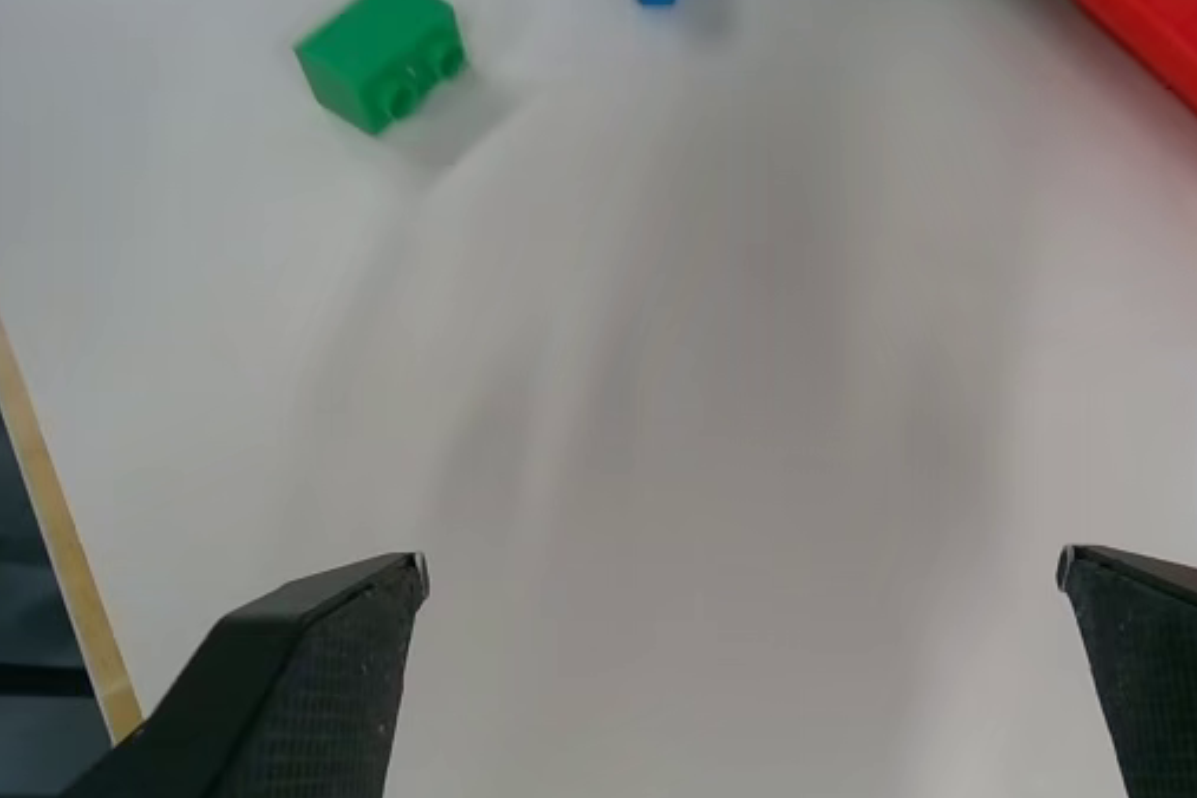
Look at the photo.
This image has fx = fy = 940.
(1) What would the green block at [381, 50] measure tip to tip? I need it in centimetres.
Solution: 3.6 centimeters
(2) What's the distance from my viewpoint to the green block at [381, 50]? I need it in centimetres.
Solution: 20.2 centimeters
